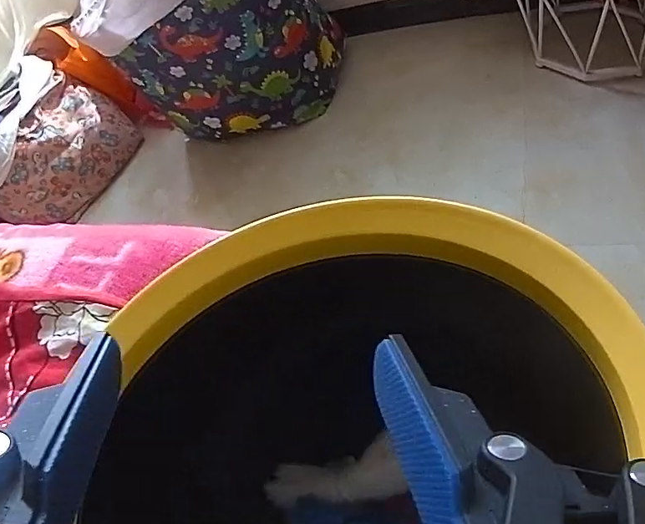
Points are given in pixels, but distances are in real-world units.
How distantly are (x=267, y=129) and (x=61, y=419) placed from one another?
1212mm

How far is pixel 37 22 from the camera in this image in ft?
4.469

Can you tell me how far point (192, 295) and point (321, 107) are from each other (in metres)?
1.059

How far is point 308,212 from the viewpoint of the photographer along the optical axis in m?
0.246

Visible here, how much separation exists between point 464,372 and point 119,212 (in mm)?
1262

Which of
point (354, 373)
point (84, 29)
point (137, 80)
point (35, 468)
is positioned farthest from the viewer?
point (137, 80)

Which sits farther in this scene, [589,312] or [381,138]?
[381,138]

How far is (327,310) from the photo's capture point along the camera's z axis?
0.259 m

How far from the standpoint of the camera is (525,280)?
0.201m

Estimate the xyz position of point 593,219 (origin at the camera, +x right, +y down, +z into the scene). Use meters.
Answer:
(0.454, -0.060, 0.767)

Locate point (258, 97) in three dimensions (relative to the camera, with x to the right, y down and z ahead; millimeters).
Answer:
(-144, -382, 1145)

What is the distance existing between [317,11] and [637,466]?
1301 mm

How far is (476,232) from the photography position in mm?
214

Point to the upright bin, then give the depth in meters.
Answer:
(419, 229), 0.225 meters

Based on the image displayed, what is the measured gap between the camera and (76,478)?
8.0 centimetres

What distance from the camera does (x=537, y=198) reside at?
0.842 metres

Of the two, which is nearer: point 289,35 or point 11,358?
point 11,358

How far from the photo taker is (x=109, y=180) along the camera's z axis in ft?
4.677
